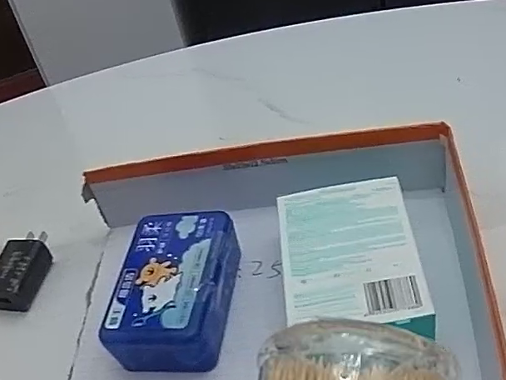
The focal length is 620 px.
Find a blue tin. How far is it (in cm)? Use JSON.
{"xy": [166, 319], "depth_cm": 29.9}
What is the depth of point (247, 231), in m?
0.376
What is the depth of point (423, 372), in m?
0.121
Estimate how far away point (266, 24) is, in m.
1.301
